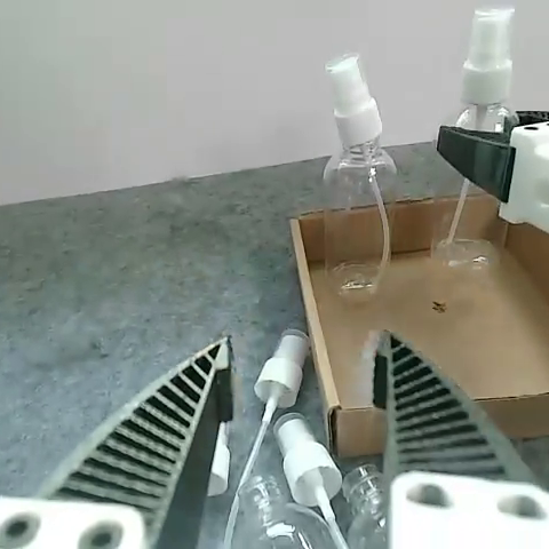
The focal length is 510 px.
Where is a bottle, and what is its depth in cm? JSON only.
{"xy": [358, 177], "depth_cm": 28.2}
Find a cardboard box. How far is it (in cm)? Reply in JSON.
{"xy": [526, 334], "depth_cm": 29.3}
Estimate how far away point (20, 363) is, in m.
0.32
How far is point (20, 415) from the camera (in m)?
0.29
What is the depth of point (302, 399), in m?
0.28
